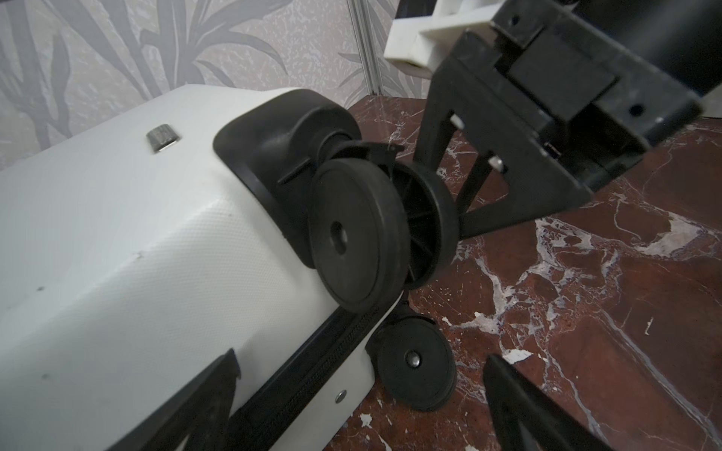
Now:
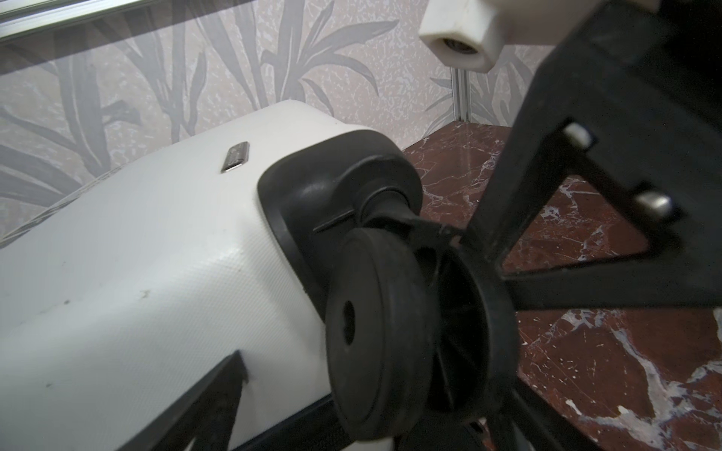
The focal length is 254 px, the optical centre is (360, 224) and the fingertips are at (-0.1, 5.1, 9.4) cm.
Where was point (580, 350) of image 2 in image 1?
[453, 279]
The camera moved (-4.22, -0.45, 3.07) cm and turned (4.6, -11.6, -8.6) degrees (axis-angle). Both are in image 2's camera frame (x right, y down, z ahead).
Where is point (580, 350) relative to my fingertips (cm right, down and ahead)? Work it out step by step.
Match in image 1: (453, 279)
Lens distortion: small
Without the rotation = (453, 279) rotated by (-4.6, 11.6, 8.6) degrees = (507, 327)
Disparity in x = 507 − 580 = -73 px
Pixels from centre = 507 − 360 = 147 px
Depth = (focal length × move right − pixels from centre × move ahead) / disparity = (254 × (-4.22) − 147 × 3.07) / (-73) = (-1071.88 − 451.29) / (-73) = -1523.17 / (-73) = 20.9 cm
Right of the camera ≈ 18.2 cm
Down from the camera ≈ 9.7 cm
Offset = (right, down, depth) − fingertips = (18.2, 9.7, 20.9) − (-0.1, 5.1, 9.4) = (18.3, 4.6, 11.5) cm
Between the fingers? no
